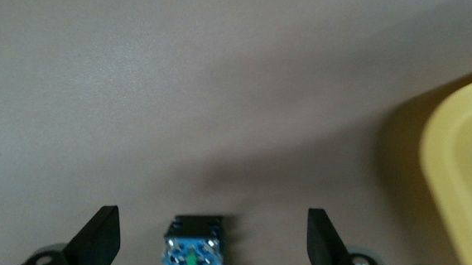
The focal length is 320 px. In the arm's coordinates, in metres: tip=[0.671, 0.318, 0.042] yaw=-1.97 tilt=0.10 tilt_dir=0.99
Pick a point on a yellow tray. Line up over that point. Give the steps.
Yellow tray: pixel (461, 138)
Going straight down, the gripper lands at: (228, 182)
Error right in the picture: about 0.143 m
Error up in the picture: about 0.031 m
Picture right, in the arm's axes = (cos(yaw), sin(yaw)) = (cos(-1.97), sin(-1.97)) = (-0.389, -0.921)
Picture up, in the arm's axes = (-sin(yaw), cos(yaw)) = (0.921, -0.389)
Move = error right * picture right + error up * picture up = 0.143 * (-0.389, -0.921) + 0.031 * (0.921, -0.389) = (-0.027, -0.144) m
Target = tip + move = (0.671, 0.318) + (-0.027, -0.144) = (0.644, 0.174) m
Length of the move = sqrt((-0.027)^2 + (-0.144)^2) = 0.147 m
Lined up before the move (within 0.02 m)? 0.147 >= 0.02, so no
